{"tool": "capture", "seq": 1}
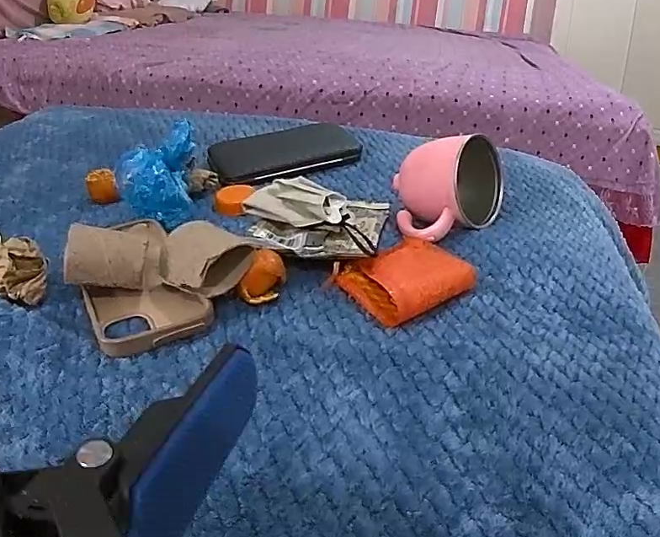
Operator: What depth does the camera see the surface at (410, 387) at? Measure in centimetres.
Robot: 26.2 cm
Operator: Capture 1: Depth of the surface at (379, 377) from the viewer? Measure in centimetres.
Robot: 27.1 cm
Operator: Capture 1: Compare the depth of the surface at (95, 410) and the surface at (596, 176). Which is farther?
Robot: the surface at (596, 176)
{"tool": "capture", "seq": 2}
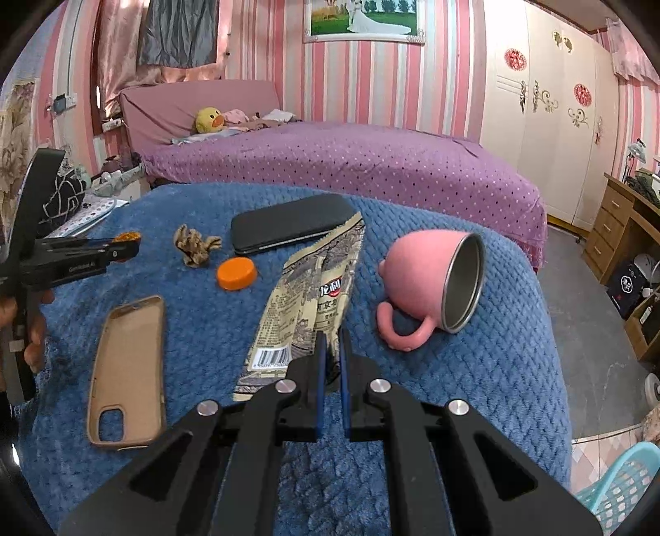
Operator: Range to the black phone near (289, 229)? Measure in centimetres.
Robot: 29.0 cm
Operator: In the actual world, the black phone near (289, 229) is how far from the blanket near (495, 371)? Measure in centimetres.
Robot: 25.3 cm
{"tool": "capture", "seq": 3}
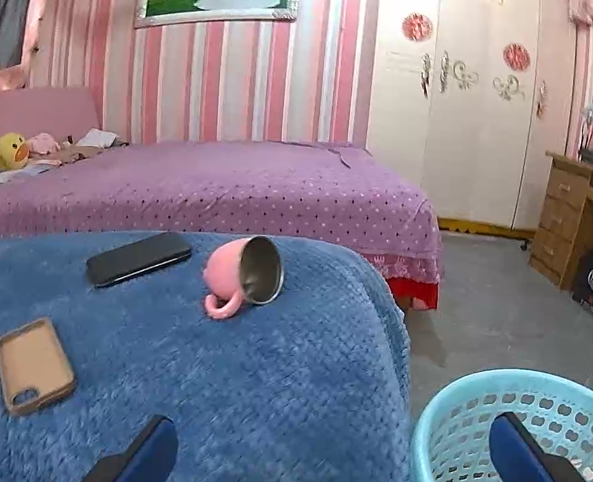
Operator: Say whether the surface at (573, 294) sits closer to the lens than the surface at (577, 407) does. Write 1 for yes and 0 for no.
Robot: 0
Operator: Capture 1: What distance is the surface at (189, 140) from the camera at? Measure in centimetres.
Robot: 41.6 cm
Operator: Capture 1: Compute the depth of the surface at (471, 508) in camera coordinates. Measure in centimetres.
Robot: 19.9 cm
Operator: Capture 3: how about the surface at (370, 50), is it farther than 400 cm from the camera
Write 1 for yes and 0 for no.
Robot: 0
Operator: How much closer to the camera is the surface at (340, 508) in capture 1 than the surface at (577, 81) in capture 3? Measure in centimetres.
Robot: 197.6 cm
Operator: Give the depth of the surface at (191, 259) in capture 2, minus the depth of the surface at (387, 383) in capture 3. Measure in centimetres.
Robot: -6.5 cm
